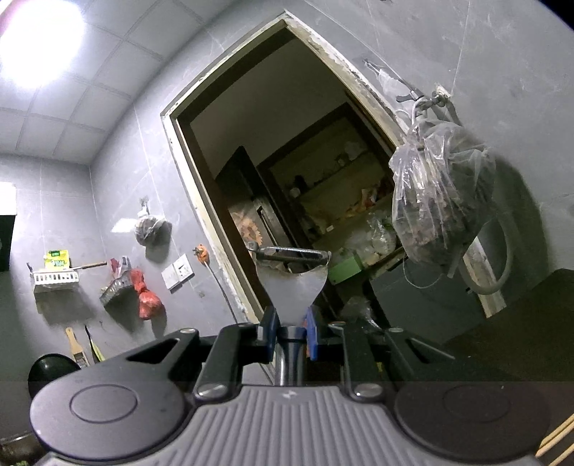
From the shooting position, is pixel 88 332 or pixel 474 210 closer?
pixel 474 210

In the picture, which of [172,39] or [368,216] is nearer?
[172,39]

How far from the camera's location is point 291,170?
2.193m

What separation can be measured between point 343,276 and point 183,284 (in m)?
1.220

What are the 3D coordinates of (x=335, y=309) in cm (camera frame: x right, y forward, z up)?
(29.9, 176.8, -40.0)

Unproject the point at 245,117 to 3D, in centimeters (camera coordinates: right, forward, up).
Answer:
(-31.0, 163.8, 91.3)

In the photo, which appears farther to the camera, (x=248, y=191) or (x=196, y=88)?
(x=248, y=191)

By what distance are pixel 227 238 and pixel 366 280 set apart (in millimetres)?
1215

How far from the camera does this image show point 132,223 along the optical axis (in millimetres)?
1137

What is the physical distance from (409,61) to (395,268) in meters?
0.788

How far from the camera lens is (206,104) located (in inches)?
43.74

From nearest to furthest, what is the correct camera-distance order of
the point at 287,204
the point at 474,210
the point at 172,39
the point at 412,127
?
the point at 474,210, the point at 412,127, the point at 172,39, the point at 287,204

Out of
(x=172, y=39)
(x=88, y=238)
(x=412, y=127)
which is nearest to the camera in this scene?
(x=412, y=127)

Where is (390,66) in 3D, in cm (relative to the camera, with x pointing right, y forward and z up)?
(31.1, 65.0, 58.0)

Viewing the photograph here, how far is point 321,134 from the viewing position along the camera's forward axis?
2065mm

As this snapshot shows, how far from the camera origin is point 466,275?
0.519 meters

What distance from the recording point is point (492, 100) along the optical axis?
311 mm

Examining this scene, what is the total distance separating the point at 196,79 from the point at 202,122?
527 mm

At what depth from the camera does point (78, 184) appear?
4.080ft

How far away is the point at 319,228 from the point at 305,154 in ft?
2.122

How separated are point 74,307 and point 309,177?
74.76 inches

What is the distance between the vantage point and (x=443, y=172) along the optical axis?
0.378m

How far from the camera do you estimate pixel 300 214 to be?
2.140 m
